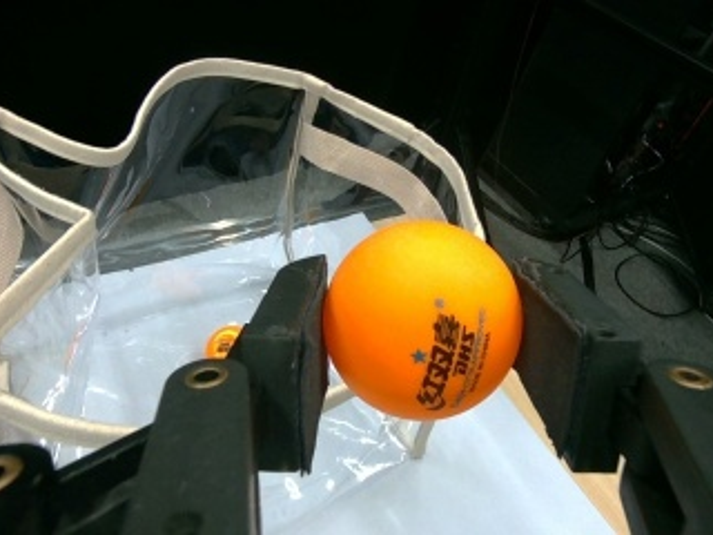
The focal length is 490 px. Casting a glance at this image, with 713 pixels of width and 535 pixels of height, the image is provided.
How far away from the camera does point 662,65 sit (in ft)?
2.99

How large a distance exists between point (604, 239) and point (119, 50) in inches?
60.89

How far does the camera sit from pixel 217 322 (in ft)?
1.38

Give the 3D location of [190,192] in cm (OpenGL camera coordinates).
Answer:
(-12.6, 5.7, -37.4)

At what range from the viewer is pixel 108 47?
1053mm

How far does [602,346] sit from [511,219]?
165.2 cm

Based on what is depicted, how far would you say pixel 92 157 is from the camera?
0.25 metres

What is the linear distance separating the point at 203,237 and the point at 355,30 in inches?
42.07

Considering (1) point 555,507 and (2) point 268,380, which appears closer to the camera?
(2) point 268,380

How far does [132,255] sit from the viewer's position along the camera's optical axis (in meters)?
0.44

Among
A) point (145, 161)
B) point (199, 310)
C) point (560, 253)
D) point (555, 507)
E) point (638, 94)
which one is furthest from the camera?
point (560, 253)

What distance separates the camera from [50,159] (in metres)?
0.27

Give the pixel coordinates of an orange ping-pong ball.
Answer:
(422, 319)

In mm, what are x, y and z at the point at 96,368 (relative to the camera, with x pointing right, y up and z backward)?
(-196, -77, -375)

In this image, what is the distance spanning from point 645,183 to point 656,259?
29.6cm

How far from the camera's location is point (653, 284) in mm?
1529

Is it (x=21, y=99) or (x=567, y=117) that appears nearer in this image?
(x=21, y=99)

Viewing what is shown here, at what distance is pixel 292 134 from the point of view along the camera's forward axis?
342 mm
